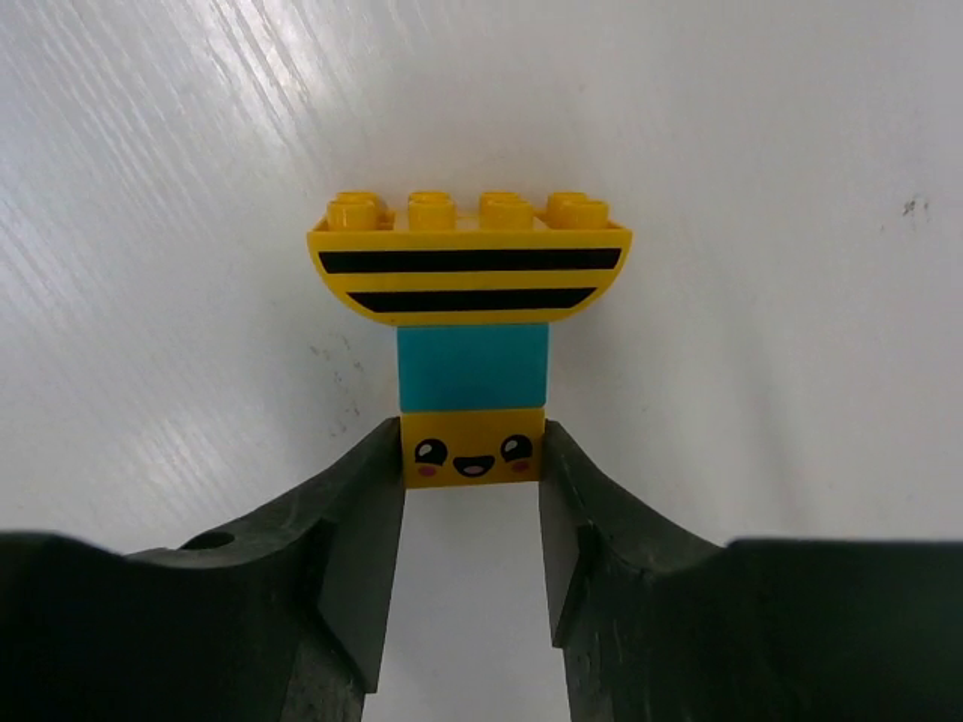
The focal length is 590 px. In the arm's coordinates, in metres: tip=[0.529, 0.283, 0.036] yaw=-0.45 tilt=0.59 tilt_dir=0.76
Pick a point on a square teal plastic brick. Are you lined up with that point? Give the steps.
Square teal plastic brick: pixel (453, 367)
Where the gripper would land: (471, 432)
Offset right in the image ≈ -0.006 m
Offset up in the image ≈ 0.024 m
Image right, in the arm's axes = (cos(yaw), sin(yaw)) = (cos(-0.45), sin(-0.45)) = (0.900, -0.435)
Image up, in the arm's axes = (-sin(yaw), cos(yaw)) = (0.435, 0.900)
Move = offset right * image right + offset up * image up = -0.006 * (0.900, -0.435) + 0.024 * (0.435, 0.900) = (0.005, 0.024) m
New position = tip + move = (0.529, 0.283) + (0.005, 0.024) = (0.534, 0.307) m
Length of the move = sqrt(0.005^2 + 0.024^2) = 0.025 m
Lined up (within 0.02 m)? 0.025 >= 0.02, so no
